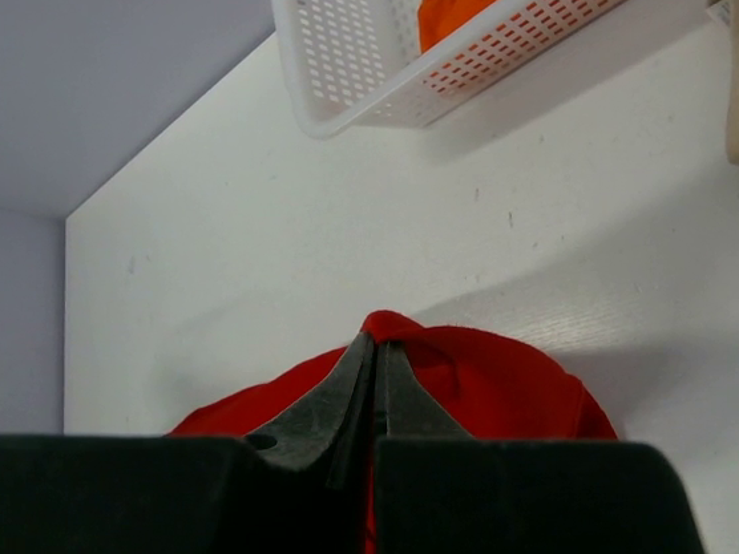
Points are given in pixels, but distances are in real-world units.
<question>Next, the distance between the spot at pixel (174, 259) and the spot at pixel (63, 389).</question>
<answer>39.4 cm</answer>
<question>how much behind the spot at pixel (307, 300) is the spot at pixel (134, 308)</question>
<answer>23.8 cm</answer>
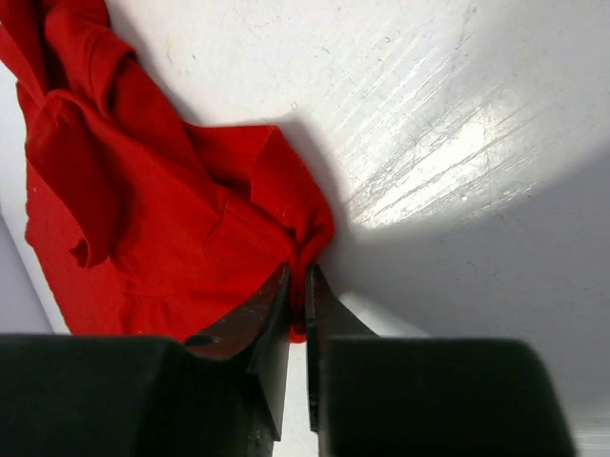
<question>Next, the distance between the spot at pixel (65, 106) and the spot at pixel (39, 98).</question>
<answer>4.2 cm</answer>
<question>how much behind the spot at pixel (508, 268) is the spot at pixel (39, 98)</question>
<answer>13.3 cm</answer>
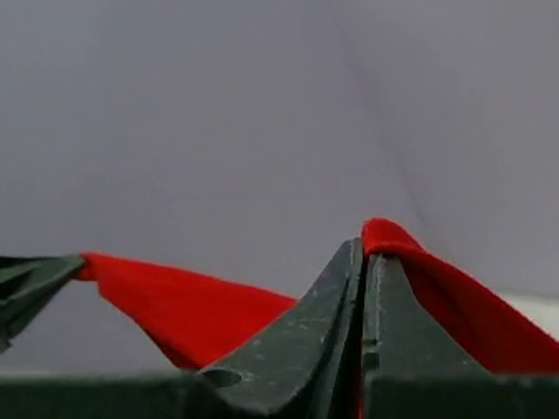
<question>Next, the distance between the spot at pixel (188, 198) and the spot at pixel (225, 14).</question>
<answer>29.0 cm</answer>
